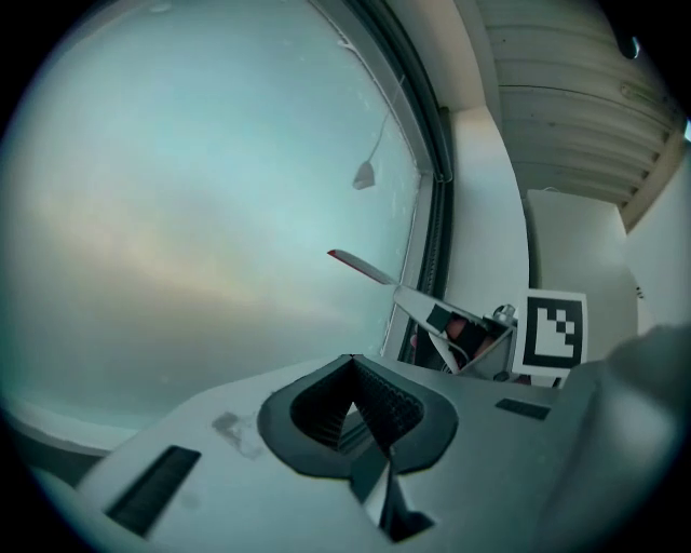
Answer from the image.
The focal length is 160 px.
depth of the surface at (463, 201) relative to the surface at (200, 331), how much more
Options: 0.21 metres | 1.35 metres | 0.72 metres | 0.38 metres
0.38 metres
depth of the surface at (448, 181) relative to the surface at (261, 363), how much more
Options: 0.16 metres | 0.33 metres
0.33 metres
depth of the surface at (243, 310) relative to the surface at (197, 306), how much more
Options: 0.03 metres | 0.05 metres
0.03 metres
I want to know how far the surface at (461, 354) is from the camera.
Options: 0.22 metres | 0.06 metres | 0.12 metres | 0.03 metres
0.12 metres
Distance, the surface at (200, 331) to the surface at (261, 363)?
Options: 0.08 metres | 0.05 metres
0.08 metres
